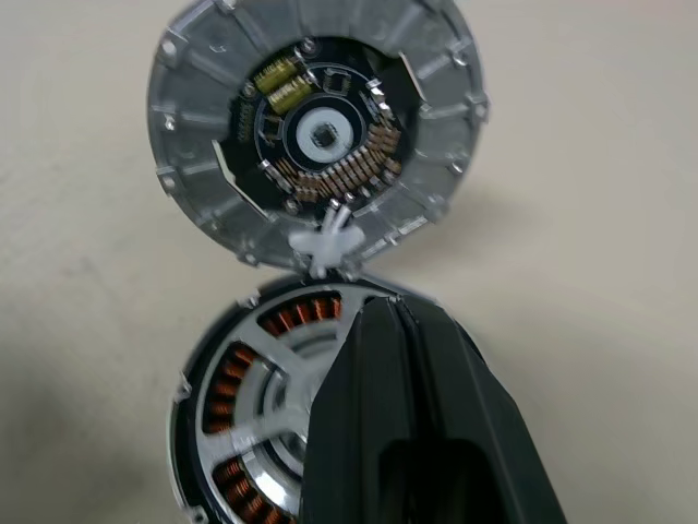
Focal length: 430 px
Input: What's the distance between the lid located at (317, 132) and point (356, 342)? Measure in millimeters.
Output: 71 millimeters
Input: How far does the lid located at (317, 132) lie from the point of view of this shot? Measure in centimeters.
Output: 12.5 centimeters
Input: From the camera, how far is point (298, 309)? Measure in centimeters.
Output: 14.6 centimeters
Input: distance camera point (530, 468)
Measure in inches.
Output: 2.3 inches
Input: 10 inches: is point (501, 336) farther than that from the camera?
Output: no
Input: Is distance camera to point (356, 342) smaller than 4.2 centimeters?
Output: no
